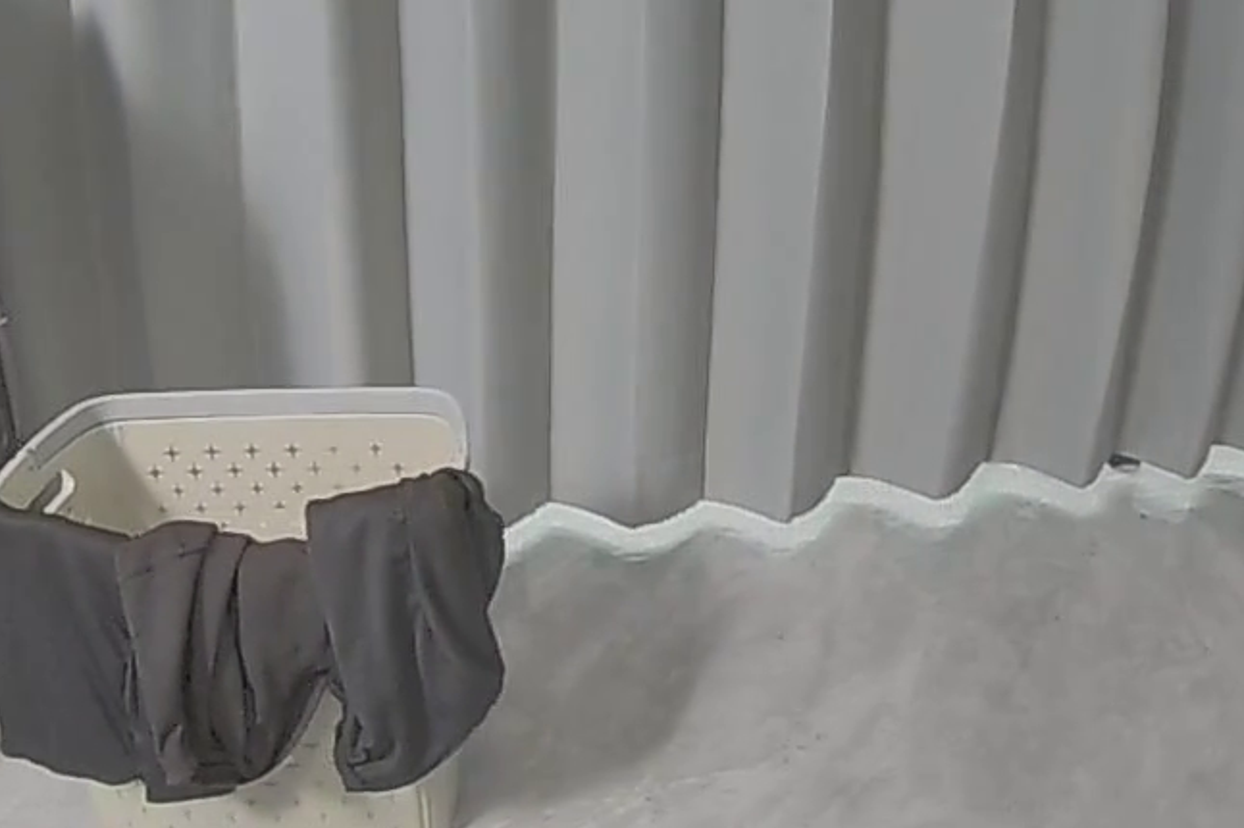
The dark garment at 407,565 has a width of 4.5 in.
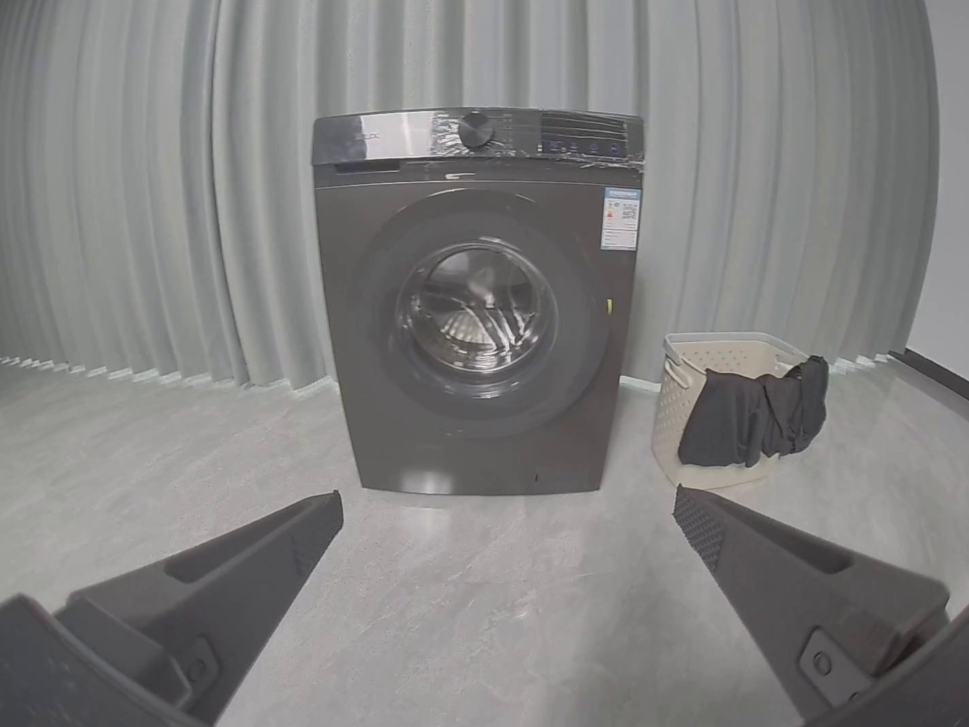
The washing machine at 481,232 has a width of 23.0 in.
